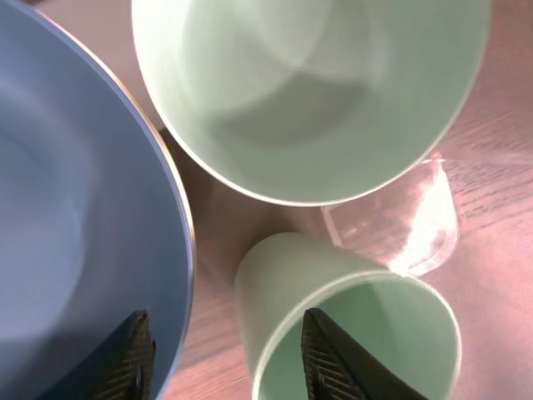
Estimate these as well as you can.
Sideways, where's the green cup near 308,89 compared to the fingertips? Right by 0.036 m.
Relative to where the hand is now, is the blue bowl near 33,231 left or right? Left.
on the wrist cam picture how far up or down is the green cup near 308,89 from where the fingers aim Up by 0.045 m.
